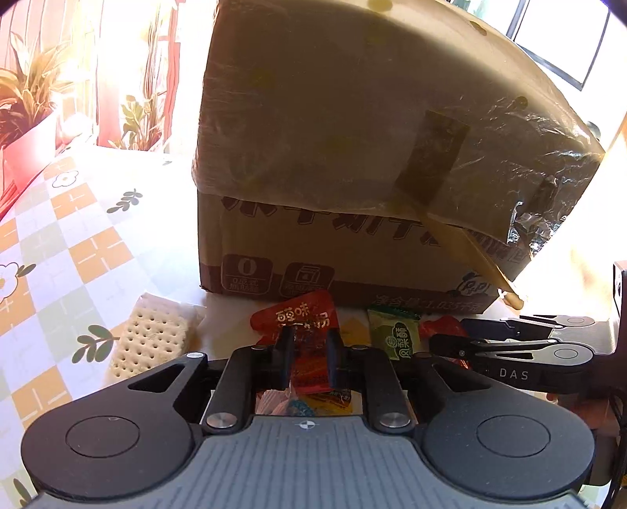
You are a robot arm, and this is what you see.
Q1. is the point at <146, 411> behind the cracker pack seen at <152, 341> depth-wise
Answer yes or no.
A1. No

